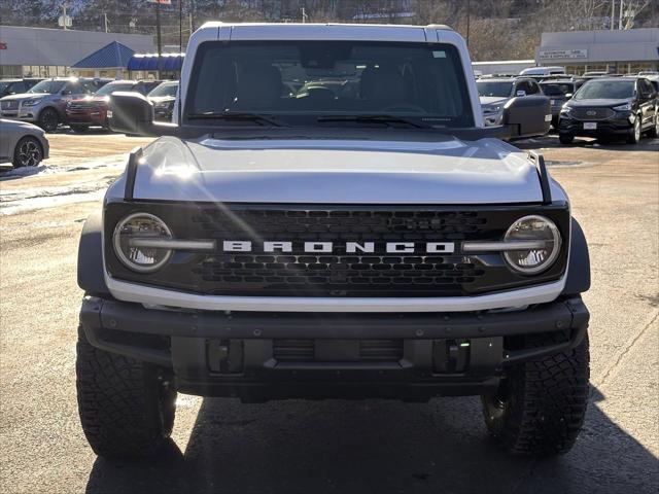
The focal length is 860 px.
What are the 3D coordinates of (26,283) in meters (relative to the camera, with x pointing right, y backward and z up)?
(-2.45, -6.93, -0.30)

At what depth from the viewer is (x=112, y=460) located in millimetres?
3709

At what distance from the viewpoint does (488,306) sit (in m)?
3.13

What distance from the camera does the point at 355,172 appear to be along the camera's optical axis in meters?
3.17

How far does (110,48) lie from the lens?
188ft

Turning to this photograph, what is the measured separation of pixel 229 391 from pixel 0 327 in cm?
307

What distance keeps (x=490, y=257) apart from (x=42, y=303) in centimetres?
419

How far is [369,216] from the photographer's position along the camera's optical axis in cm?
308

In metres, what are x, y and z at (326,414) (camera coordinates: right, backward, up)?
(-0.01, -4.34, -0.85)

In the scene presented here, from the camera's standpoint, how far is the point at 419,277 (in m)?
3.13

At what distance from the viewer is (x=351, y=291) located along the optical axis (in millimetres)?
3123

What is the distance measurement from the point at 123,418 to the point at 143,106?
1.74 metres

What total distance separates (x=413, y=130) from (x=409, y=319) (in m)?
1.59

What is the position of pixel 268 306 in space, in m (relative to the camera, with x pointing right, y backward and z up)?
(-0.22, -3.06, -0.21)

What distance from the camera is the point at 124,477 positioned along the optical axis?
3.59 metres

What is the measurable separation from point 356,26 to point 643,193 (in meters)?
8.72

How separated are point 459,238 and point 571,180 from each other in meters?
11.7

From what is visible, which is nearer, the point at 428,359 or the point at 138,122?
the point at 428,359

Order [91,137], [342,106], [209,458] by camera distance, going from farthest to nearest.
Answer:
1. [91,137]
2. [342,106]
3. [209,458]

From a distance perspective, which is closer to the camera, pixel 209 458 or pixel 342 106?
pixel 209 458

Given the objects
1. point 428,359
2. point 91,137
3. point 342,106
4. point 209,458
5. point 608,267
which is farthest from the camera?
point 91,137

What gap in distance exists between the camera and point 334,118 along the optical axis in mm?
4430

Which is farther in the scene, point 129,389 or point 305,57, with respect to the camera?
point 305,57
